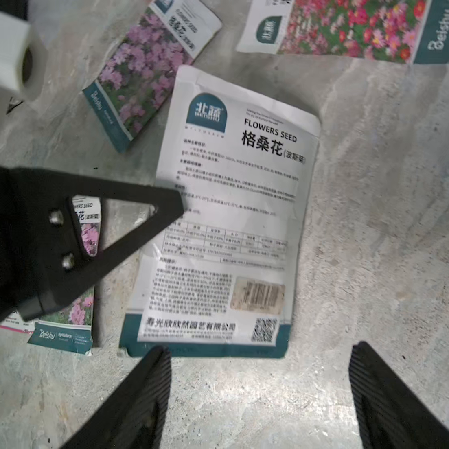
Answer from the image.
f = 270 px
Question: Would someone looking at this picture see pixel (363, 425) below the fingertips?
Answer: yes

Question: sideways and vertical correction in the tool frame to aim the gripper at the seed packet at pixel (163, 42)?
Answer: 103 millimetres to the left, 100 millimetres up

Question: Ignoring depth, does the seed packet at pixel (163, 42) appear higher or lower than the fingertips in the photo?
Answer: higher

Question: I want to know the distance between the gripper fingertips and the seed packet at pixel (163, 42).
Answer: 316 millimetres

